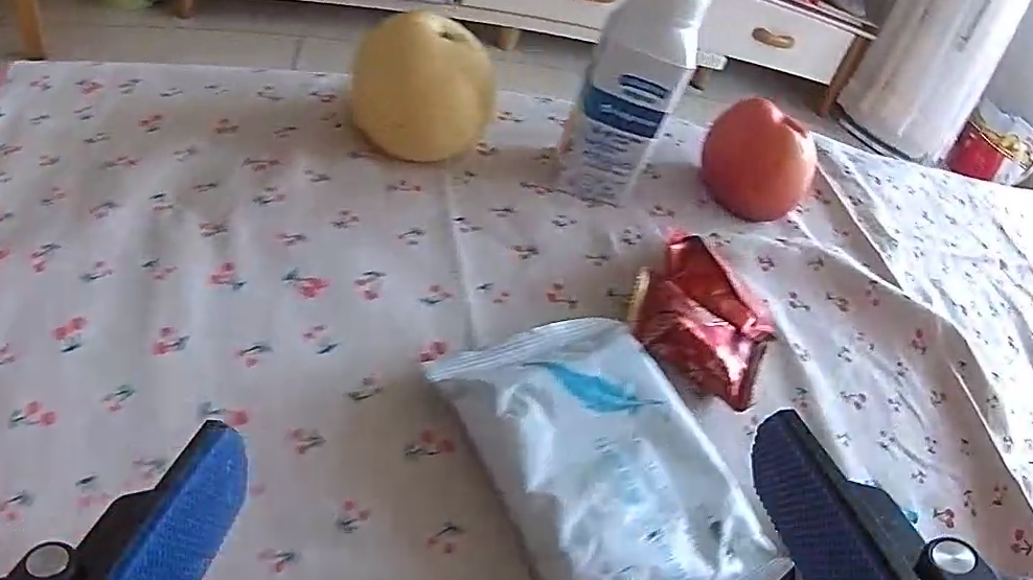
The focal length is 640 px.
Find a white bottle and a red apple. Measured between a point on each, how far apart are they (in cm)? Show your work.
White bottle: pixel (629, 86), depth ≈ 32.1 cm
Red apple: pixel (760, 159), depth ≈ 37.4 cm
Gap across the image ≈ 9.9 cm
Depth gap = 37.4 − 32.1 = 5.3 cm
Straight-line distance = √(gap across the image² + depth gap²) = √(9.9² + 5.3²) = 11.2 cm
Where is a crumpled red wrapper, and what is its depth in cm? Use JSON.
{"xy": [703, 318], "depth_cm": 27.3}
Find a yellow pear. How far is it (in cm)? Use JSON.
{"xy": [422, 98], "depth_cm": 31.8}
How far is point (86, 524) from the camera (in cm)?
16.4
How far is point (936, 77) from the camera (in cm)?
146.6
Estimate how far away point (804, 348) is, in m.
0.315
